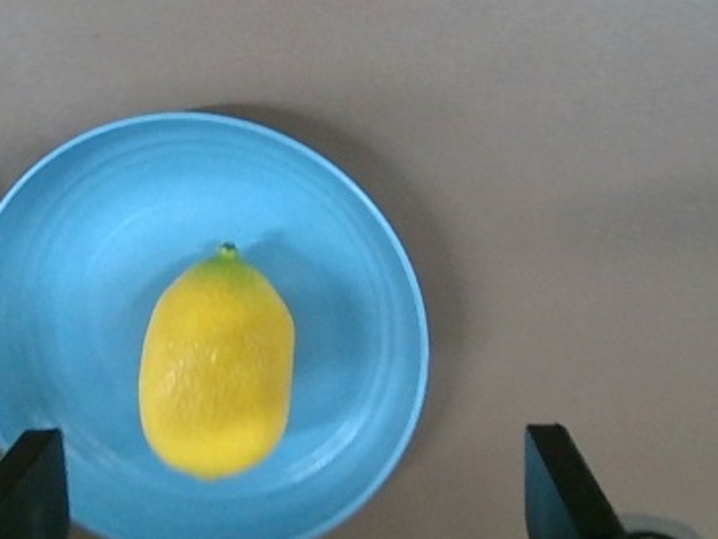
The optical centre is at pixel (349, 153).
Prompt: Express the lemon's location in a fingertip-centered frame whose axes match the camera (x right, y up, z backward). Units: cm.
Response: (-3.7, -1.7, -12.1)

